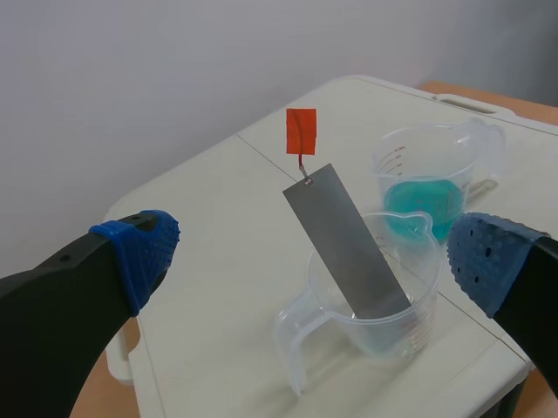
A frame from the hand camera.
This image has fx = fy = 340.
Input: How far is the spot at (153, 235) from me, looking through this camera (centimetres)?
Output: Looking through the camera, the spot at (153, 235) is about 9.8 centimetres away.
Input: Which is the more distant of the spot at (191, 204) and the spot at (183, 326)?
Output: Between the spot at (191, 204) and the spot at (183, 326), the one lying at greater depth is the spot at (191, 204).
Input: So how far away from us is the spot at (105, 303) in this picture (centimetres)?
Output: The range from the camera to the spot at (105, 303) is 8.2 centimetres.
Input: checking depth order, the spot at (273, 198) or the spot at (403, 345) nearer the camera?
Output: Comparing how far the spot at (273, 198) and the spot at (403, 345) are from the camera, the nearer is the spot at (403, 345).
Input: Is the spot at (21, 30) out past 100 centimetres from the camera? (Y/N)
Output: N
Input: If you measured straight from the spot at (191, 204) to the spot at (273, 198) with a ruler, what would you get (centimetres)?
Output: The actual distance between the spot at (191, 204) and the spot at (273, 198) is close to 12.8 centimetres.
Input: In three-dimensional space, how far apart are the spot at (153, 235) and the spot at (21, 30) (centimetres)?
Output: The 3D distance between the spot at (153, 235) and the spot at (21, 30) comes to 63.4 centimetres.
